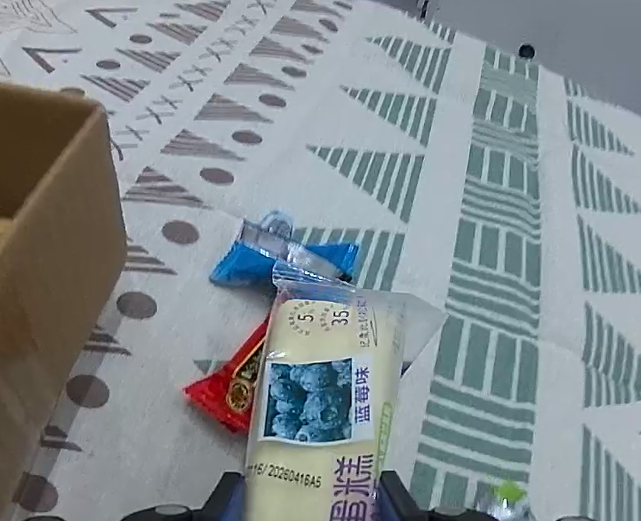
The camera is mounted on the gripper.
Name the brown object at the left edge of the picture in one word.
Box
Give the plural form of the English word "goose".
Geese
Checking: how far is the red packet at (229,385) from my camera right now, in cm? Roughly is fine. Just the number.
21
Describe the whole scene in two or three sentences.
A few wrapped snacks, including a pale packet with a blueberry picture, a red packet and a blue packet, lie on a white cloth patterned with green and brownish-grey shapes. Part of a brown cardboard box is visible on the left, and dark gripper parts show along the bottom edge.
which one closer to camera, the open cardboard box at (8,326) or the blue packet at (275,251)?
open cardboard box
